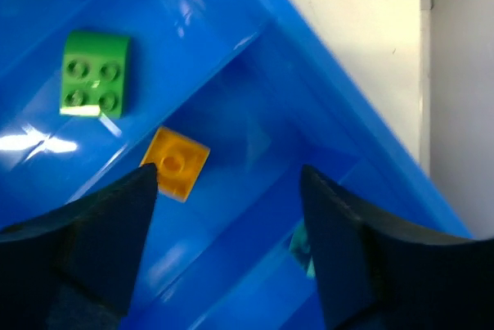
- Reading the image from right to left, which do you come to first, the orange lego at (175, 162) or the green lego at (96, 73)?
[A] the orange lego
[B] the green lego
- A
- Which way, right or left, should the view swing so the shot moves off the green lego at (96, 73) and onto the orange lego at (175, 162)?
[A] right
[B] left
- A
